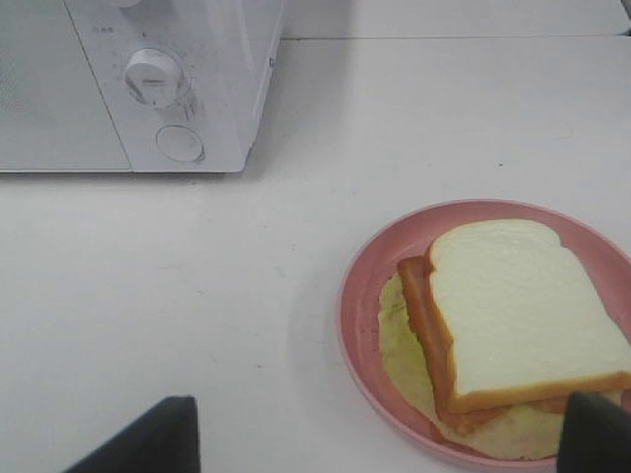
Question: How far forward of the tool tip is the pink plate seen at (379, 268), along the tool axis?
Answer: Along where the gripper points, the separation between its tips and the pink plate seen at (379, 268) is 32 cm.

